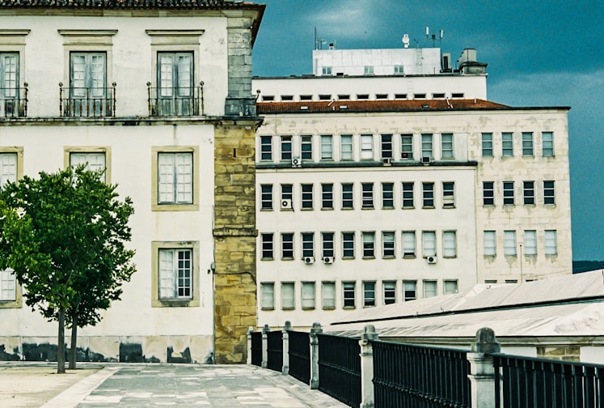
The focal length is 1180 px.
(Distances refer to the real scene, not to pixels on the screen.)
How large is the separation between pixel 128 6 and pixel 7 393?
24533 mm

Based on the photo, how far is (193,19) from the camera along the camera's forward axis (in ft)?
153

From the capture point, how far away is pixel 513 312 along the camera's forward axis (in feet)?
80.3

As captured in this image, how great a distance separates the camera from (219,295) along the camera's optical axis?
45.1 m

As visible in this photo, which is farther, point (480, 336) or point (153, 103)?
point (153, 103)

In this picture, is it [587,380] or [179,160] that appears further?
[179,160]

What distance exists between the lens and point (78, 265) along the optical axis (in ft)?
117

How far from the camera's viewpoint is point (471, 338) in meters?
22.9

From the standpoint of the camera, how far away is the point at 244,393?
24.7 metres

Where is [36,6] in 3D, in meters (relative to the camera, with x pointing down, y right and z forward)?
(-7.70, -10.38, 46.16)

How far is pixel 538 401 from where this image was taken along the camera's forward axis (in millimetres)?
10170

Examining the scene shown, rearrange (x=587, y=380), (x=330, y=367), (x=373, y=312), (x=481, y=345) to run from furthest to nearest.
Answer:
(x=373, y=312)
(x=330, y=367)
(x=481, y=345)
(x=587, y=380)

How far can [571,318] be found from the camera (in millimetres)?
19580

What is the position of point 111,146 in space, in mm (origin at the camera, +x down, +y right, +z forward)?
(-2247, -7416, 45940)

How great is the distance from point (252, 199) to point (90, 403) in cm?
2432

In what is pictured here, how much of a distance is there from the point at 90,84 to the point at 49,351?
413 inches

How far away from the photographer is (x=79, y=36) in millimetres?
46586

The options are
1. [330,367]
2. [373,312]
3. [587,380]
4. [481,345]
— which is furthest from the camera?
[373,312]

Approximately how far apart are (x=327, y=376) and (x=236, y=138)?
78.7ft

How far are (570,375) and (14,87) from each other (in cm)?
3957

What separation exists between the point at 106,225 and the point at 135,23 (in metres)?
13.3

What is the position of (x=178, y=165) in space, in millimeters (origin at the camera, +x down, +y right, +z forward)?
(-1492, -4804, 45921)
